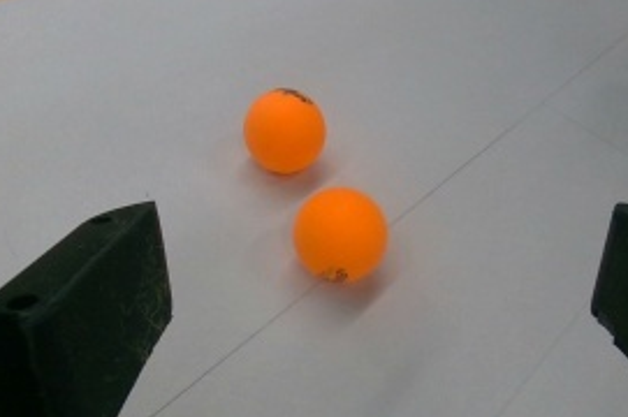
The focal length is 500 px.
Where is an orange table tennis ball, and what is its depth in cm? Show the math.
Location: (283, 123)
Edge pixels: (285, 89), (285, 172)
Size in pixels = 172 - 89 = 83 px
Physical size ≈ 3.8 cm
Depth = focal length × physical size / size in pixels = 500 × 3.8 / 83 = 22.9 cm
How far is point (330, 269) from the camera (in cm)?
20.1
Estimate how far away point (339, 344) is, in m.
0.208
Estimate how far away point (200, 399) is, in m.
0.190
